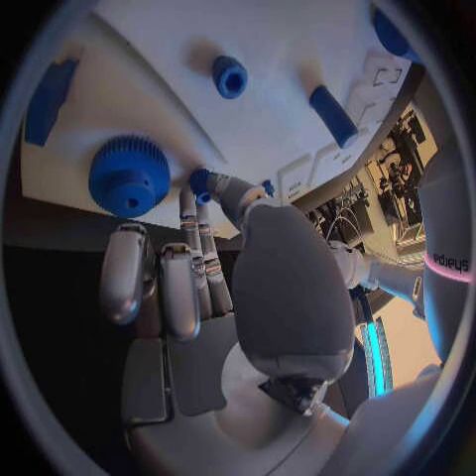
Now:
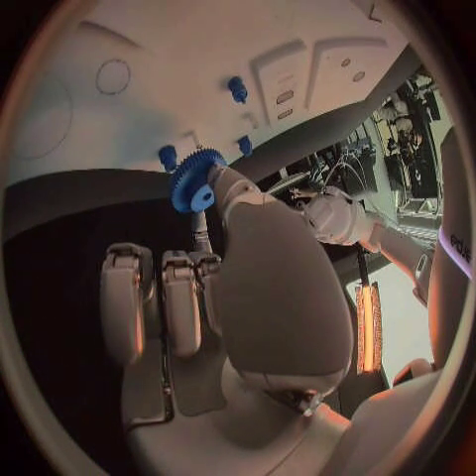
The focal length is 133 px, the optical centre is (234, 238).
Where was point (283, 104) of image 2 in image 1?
[293, 190]
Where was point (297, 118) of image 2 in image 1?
[301, 193]
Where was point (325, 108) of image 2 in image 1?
[322, 182]
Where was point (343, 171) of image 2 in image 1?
[339, 221]
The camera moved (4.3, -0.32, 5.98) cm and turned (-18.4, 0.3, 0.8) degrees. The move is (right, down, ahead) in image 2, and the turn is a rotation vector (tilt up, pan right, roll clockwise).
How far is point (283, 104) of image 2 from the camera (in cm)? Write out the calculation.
Match in image 1: (293, 190)
Lens distortion: too large to triangulate
Depth ≈ 13.3 cm
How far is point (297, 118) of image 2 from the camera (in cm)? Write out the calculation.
Match in image 1: (301, 193)
Lens distortion: too large to triangulate
Depth ≈ 17.8 cm
